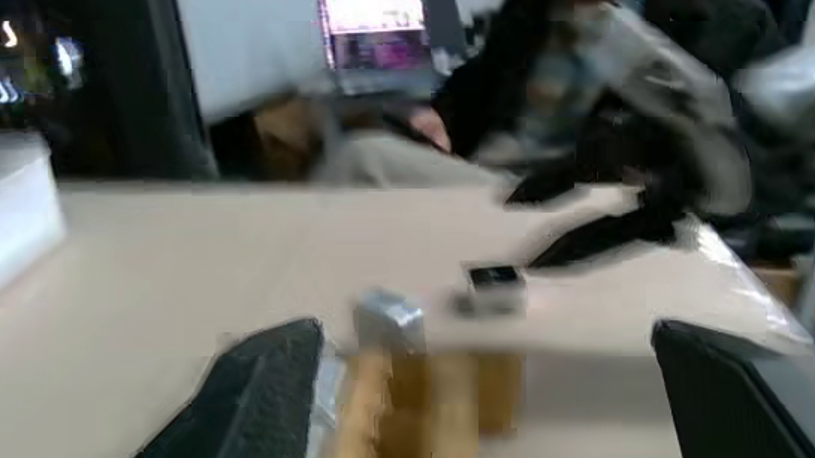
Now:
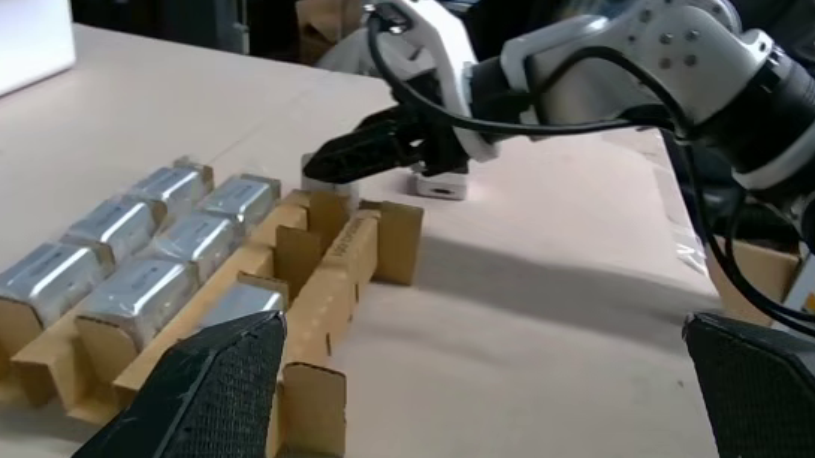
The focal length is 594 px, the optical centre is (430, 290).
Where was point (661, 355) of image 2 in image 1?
out of view
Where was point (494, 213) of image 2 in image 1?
[562, 323]
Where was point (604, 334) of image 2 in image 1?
hidden
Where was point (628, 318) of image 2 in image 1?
hidden
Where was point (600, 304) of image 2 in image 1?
hidden
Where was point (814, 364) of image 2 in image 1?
on the gripper
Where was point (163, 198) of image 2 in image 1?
hidden
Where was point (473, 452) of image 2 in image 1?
out of view
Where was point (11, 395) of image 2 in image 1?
out of view
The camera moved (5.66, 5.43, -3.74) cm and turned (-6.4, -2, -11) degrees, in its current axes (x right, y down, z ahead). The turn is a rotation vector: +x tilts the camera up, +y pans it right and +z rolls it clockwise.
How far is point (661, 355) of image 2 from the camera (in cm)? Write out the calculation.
Match in image 1: out of view, so can't triangulate
Depth: about 33.0 cm
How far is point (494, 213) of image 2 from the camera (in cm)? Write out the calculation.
Match in image 1: (562, 323)
Lens distortion: small
With the camera's turn undone = (562, 323) rotated by (6.4, 2, 11) degrees = (581, 284)
Shift in x = 581 - 494 = 87 px
Pixels from centre = 581 - 430 = 151 px
Depth = (focal length * move right - pixels from centre * move ahead) / shift = (594 * 5.66 - 151 * (-3.74)) / 87 = (3362.04 - (-564.74)) / 87 = 3926.78 / 87 = 45.1 cm
